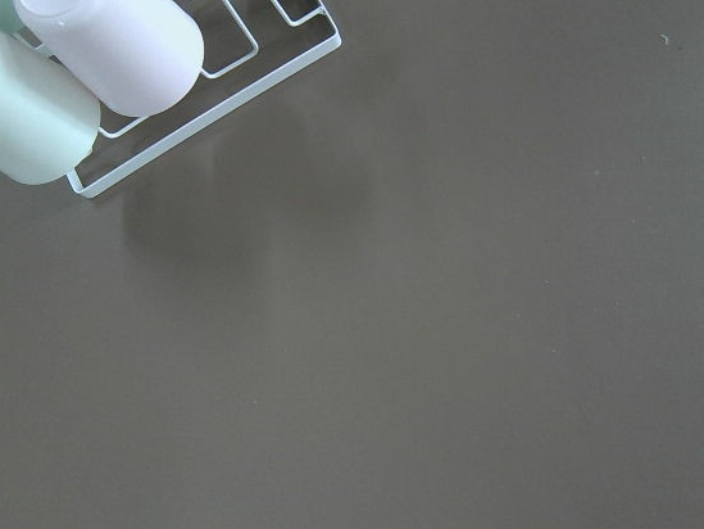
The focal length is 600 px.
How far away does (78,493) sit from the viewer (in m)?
0.414

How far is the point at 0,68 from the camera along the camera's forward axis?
315 millimetres

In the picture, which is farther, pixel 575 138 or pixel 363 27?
pixel 363 27

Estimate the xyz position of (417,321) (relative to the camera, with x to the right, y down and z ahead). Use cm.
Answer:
(4.3, 3.8, 39.3)

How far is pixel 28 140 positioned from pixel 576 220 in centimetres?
33.4

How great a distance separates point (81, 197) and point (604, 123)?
14.98 inches

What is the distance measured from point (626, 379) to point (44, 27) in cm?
37.6

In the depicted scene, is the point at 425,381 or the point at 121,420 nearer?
the point at 425,381

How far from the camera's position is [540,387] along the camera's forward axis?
1.221 ft

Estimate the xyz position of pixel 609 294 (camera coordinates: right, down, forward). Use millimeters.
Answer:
(164, 19, 375)

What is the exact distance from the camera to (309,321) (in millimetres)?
407

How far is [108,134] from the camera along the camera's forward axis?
1.487 ft

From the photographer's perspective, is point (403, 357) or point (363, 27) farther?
point (363, 27)

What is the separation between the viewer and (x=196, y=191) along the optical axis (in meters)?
0.439

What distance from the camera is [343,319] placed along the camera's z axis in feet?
1.321

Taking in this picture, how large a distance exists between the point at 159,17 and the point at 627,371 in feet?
1.119

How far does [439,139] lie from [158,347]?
24.4cm

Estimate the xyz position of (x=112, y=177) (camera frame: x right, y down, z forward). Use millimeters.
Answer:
(-177, -64, 445)

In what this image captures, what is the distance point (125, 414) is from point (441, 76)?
32.4 cm

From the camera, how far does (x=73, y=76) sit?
0.354 m

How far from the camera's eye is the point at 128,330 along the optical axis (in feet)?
1.407
